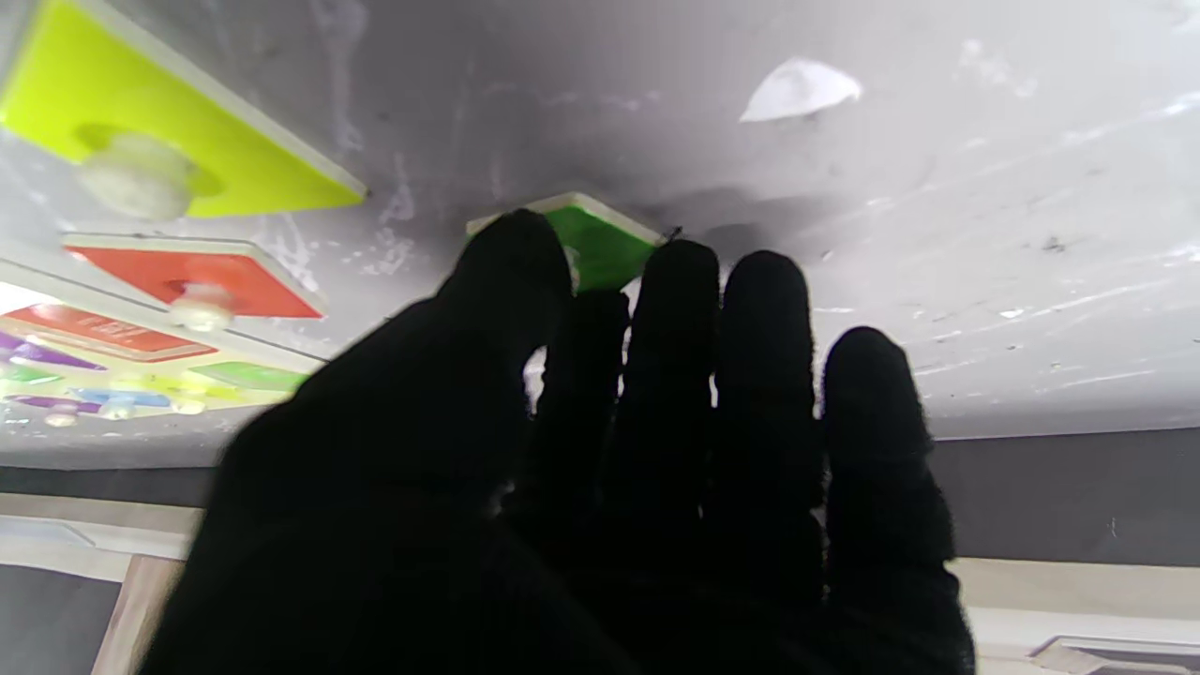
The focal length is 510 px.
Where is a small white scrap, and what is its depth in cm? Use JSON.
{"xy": [806, 85], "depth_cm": 7.5}
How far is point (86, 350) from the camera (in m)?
0.181
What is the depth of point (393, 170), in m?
0.093
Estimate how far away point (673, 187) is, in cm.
9.8
